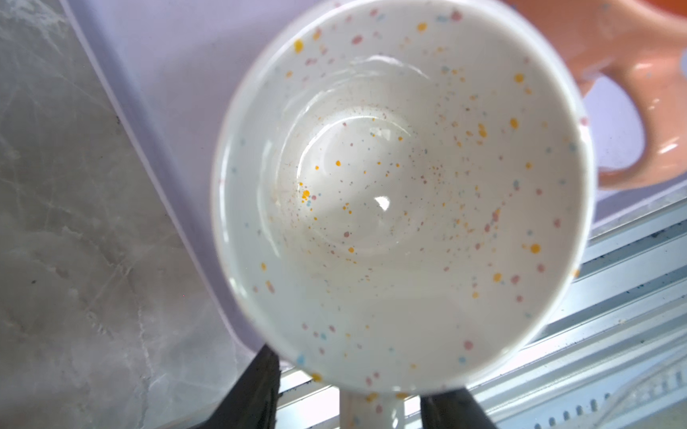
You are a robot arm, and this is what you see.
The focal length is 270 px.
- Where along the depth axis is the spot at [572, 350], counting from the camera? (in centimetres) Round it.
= 18
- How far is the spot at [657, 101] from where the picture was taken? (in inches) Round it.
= 3
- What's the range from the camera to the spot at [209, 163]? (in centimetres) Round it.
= 15
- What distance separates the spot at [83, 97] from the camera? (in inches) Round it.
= 6
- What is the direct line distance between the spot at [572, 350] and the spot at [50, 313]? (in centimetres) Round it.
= 33
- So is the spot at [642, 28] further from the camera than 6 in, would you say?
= No
